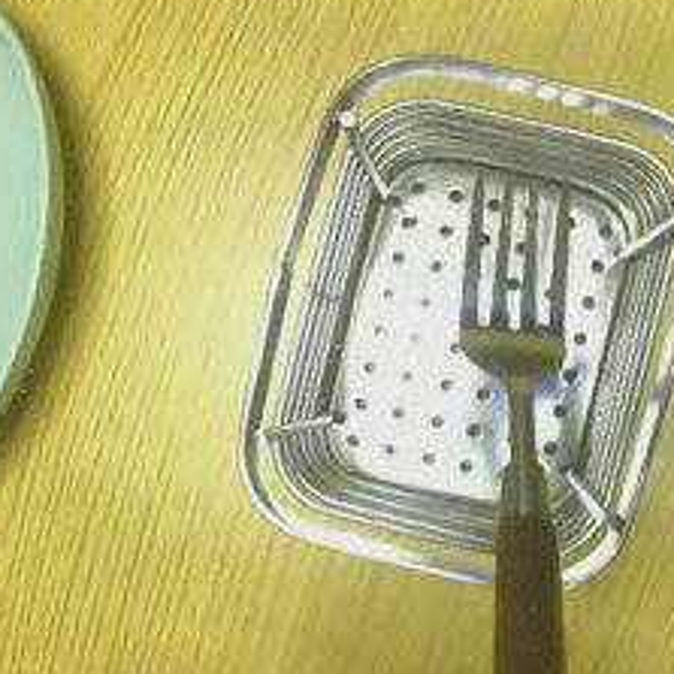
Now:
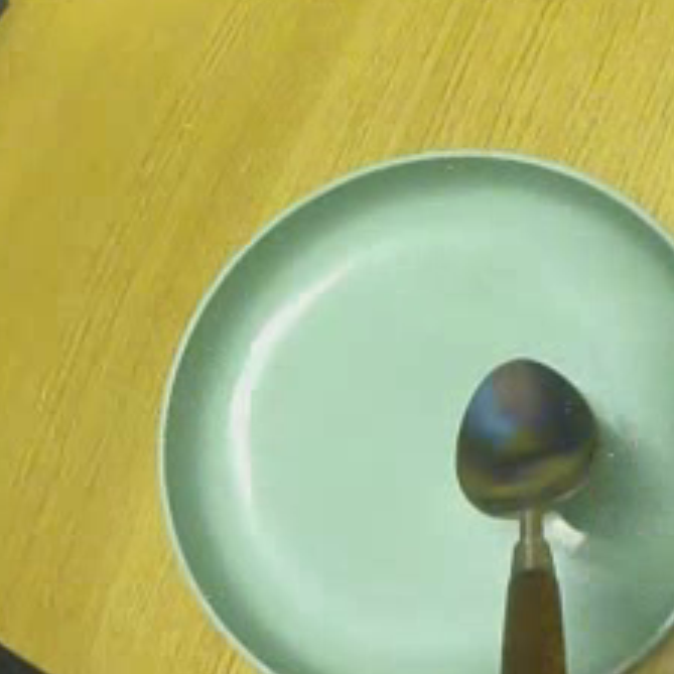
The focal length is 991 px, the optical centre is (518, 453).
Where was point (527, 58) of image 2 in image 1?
out of view
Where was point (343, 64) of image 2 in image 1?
out of view
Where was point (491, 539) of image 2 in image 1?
out of view
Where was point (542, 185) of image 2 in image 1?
out of view
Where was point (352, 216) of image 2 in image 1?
out of view
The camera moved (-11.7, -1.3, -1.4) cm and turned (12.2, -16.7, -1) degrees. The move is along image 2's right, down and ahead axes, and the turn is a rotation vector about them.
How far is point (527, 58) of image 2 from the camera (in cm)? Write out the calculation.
In image 1: out of view, so can't triangulate
Depth ≈ 37.8 cm
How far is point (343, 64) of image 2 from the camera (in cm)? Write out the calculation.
In image 1: out of view, so can't triangulate
Depth ≈ 40.1 cm
